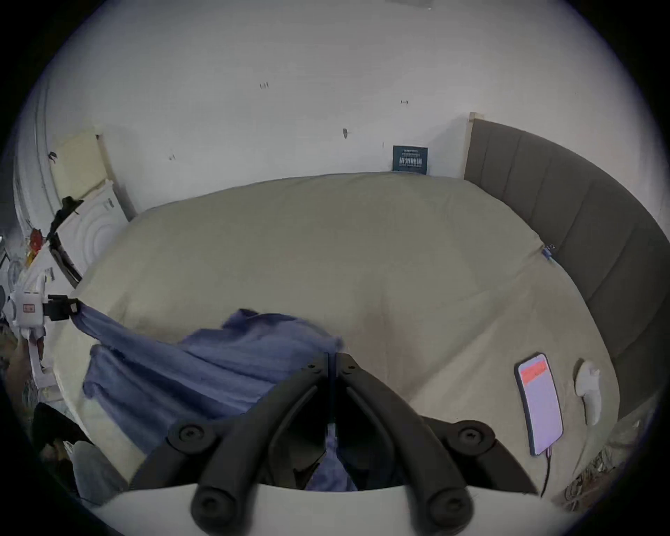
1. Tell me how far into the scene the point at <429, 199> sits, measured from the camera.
55.9cm
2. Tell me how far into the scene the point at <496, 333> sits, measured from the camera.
23.7cm
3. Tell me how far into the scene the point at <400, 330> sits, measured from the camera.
27.3cm
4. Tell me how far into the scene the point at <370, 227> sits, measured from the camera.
46.5cm
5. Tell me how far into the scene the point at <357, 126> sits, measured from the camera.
73.6cm
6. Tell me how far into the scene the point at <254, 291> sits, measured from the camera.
34.9cm
